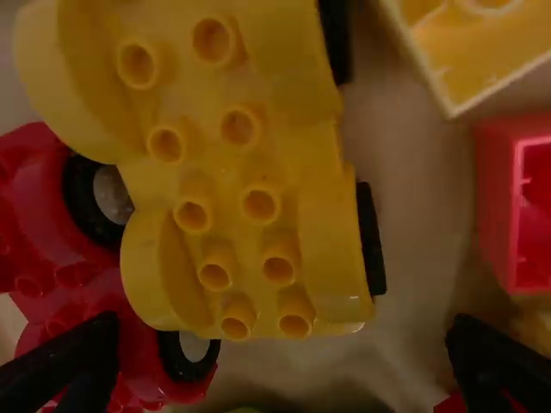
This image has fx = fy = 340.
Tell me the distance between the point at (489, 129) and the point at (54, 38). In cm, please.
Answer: 8.7 centimetres
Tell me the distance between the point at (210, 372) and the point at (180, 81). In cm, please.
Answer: 8.6 centimetres
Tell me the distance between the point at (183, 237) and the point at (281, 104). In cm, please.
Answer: 3.7 centimetres
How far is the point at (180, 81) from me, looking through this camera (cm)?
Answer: 6.4 centimetres
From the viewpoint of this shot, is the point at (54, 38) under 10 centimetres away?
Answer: Yes
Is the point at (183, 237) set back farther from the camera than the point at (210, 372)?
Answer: No
